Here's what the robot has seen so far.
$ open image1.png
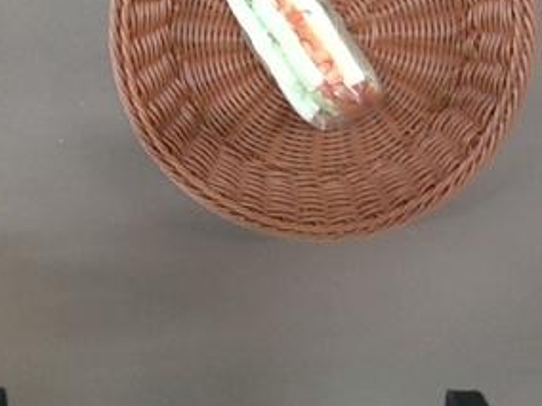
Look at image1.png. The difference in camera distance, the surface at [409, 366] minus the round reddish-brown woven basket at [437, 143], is 98 millimetres.
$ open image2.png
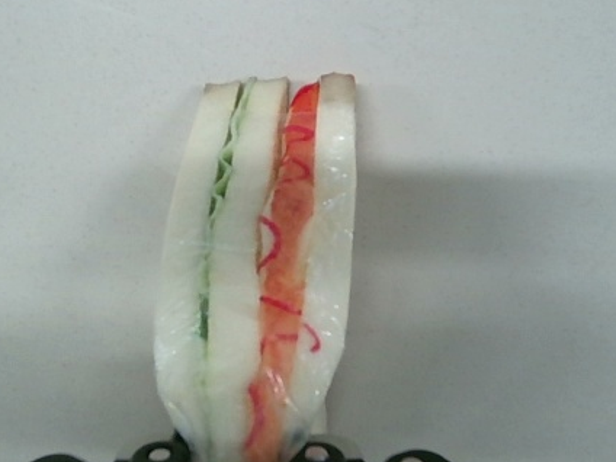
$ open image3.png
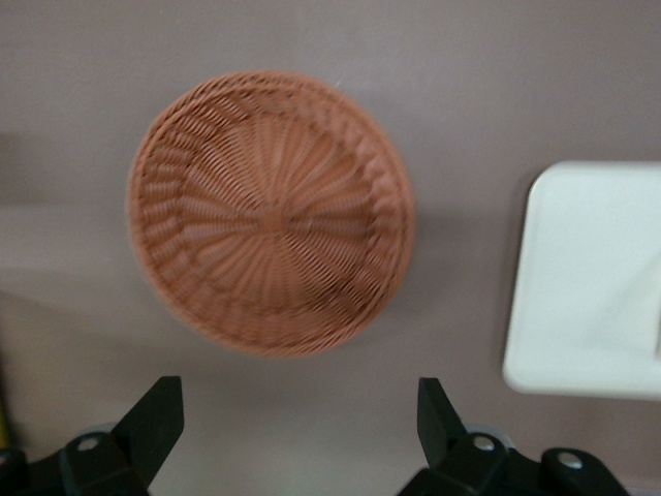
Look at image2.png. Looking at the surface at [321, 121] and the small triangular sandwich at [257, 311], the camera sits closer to the small triangular sandwich at [257, 311].
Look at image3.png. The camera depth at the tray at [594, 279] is 446 millimetres.
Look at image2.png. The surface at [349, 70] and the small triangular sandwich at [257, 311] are 94 millimetres apart.
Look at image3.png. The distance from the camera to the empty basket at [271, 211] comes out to 443 millimetres.
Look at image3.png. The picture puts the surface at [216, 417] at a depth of 543 millimetres.
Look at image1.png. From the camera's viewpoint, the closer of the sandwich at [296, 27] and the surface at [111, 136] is the sandwich at [296, 27].
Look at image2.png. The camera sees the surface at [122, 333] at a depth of 210 millimetres.
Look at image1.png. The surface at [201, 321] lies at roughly 641 millimetres from the camera.
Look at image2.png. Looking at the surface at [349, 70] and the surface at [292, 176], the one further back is the surface at [349, 70].
